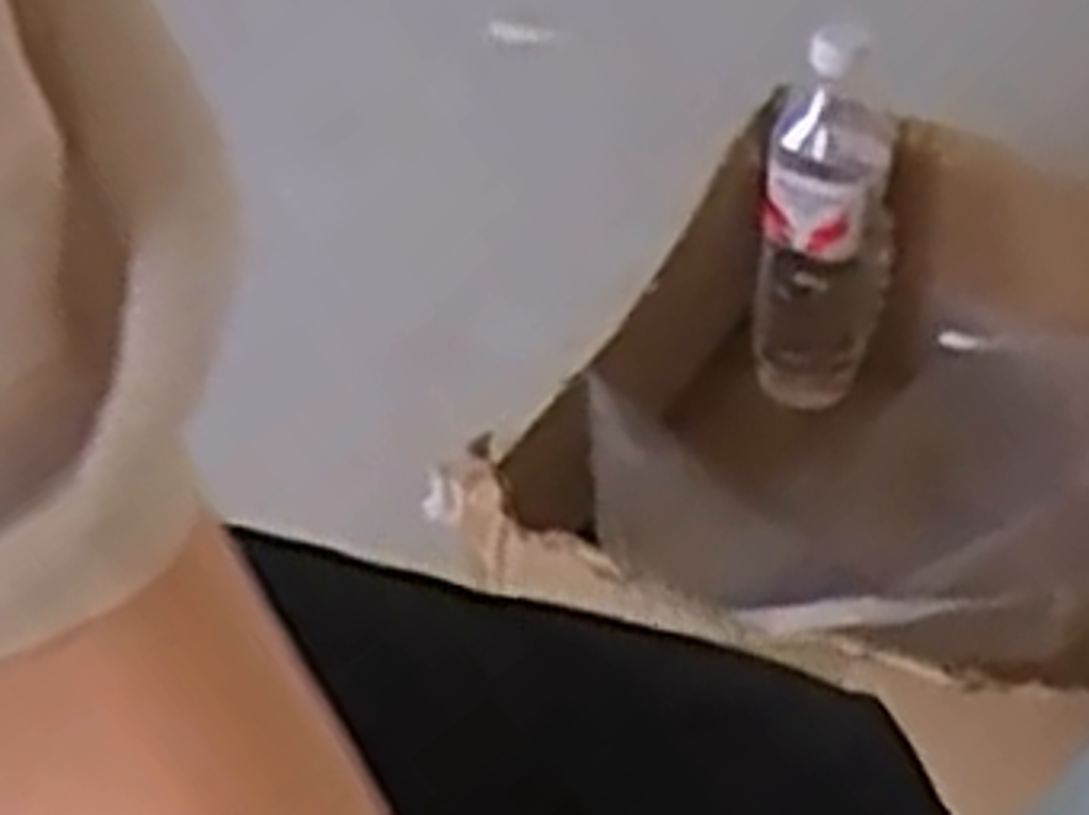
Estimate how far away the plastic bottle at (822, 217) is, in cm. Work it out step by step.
Endpoints: (840, 23), (815, 410)
Actual span ≈ 22.2 cm
Span in the image = √((840 − 815)² + (410 − 23)²) = 388 px
Focal length ≈ 2150 px
Depth = focal length × actual span / span in the image = 2150 × 22.2 / 388 = 123.0 cm
